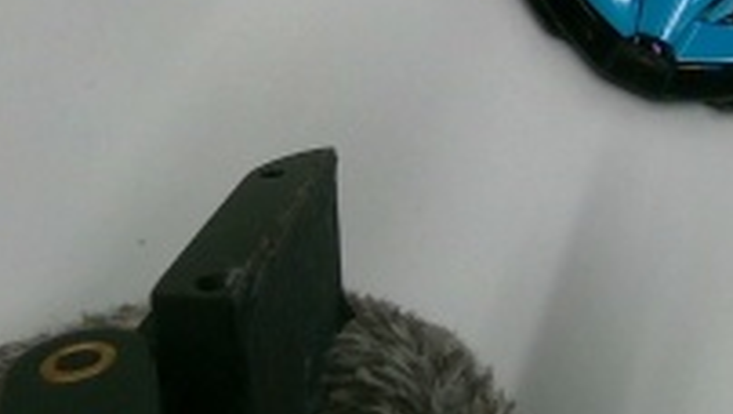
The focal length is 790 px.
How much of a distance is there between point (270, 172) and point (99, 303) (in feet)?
0.242

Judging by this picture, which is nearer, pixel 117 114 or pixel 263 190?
pixel 263 190

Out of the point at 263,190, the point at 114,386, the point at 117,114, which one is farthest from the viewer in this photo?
the point at 117,114

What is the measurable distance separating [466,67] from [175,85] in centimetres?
6.2

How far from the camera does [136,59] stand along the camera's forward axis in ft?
0.578

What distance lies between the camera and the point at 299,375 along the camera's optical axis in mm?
86

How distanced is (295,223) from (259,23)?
0.107m

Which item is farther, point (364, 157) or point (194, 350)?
point (364, 157)

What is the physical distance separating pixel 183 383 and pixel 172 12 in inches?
5.04

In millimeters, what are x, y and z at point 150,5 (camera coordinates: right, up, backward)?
(-47, 45, -182)

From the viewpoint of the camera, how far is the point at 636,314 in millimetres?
153

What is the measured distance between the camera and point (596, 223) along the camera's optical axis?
160mm

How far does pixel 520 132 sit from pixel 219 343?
113mm

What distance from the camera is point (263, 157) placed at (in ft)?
0.548

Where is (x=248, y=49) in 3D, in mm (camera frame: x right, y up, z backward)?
(-25, 35, -177)

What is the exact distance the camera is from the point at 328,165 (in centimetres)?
9.7

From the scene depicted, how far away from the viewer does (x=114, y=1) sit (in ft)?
0.599

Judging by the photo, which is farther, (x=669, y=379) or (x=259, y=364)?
(x=669, y=379)

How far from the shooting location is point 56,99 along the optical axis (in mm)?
173

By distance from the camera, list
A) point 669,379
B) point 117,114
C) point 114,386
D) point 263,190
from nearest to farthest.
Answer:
point 114,386 → point 263,190 → point 669,379 → point 117,114

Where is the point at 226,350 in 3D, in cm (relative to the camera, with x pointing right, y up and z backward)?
(-1.1, -1.2, -6.9)

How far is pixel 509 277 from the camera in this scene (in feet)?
0.512

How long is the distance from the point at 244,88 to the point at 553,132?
0.067 meters
